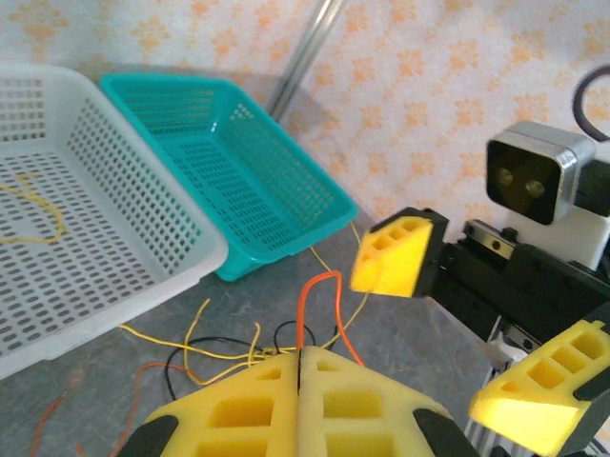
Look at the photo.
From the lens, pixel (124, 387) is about 37.0 centimetres away.
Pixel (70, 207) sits 46.5 centimetres from the camera.
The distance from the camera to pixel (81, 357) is 36.9 centimetres.
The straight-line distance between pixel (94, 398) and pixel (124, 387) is 2.7 centimetres.
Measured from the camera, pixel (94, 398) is 35.2 centimetres away.
